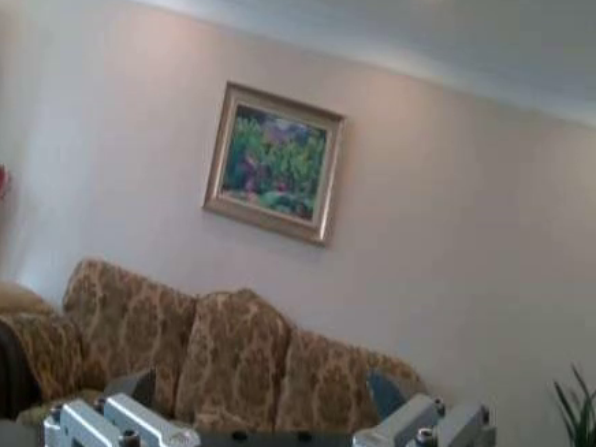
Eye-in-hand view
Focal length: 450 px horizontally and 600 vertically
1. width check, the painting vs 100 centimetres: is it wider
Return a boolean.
false
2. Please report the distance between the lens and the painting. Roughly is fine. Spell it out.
two hundred eighty-nine centimetres
